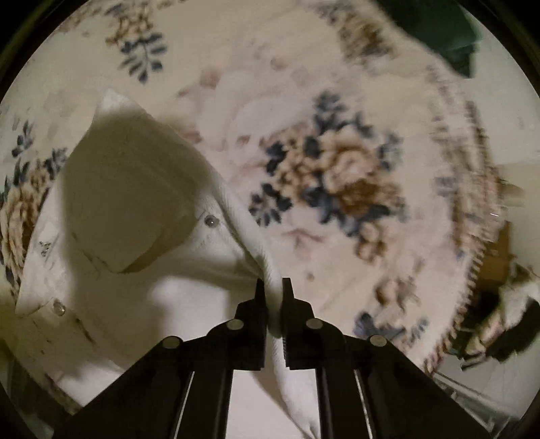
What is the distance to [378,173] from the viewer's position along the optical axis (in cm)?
24.6

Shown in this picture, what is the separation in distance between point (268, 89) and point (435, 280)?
0.444 meters

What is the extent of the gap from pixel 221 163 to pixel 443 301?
538 mm

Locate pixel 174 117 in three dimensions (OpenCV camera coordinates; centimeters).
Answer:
(-9.8, -11.0, 16.0)

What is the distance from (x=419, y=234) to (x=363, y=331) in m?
0.181

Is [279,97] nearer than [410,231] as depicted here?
Yes

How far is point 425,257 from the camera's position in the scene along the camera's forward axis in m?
0.295

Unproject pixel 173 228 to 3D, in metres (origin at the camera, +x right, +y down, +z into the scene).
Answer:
(-0.091, -0.001, 0.169)

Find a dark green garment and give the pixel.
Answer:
(435,30)

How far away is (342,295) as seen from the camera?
0.230 metres

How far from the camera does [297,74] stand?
20.5 cm

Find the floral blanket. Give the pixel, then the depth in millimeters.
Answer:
[337,176], 221 millimeters

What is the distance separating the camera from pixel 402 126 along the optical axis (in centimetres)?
27.7

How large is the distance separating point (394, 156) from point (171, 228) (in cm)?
31.0

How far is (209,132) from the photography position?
0.567 ft

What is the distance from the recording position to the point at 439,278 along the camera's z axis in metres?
0.326

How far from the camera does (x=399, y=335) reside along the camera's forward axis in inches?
11.25

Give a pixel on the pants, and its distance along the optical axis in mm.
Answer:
[134, 202], 164 mm

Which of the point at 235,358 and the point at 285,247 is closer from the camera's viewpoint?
the point at 235,358

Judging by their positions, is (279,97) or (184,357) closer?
(184,357)
